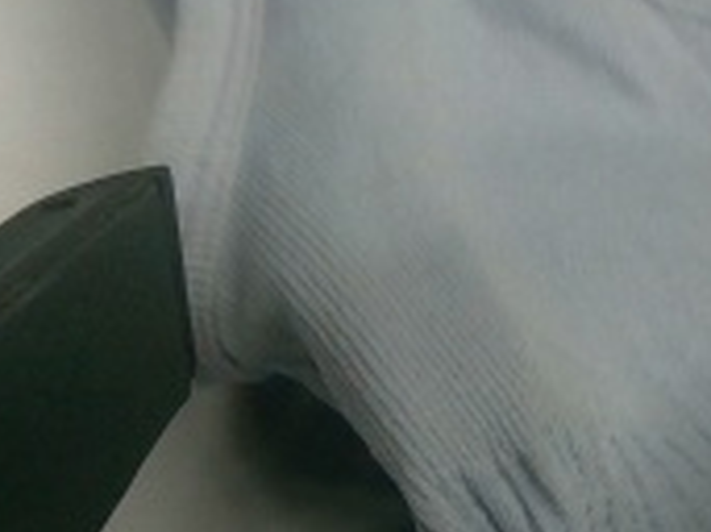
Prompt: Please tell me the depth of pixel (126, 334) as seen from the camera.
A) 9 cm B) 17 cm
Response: A)

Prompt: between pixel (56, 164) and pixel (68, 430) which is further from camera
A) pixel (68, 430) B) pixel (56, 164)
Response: B)

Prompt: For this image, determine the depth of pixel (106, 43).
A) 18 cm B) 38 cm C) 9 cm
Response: A)

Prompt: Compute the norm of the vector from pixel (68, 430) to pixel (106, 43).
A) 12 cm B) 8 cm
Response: A)

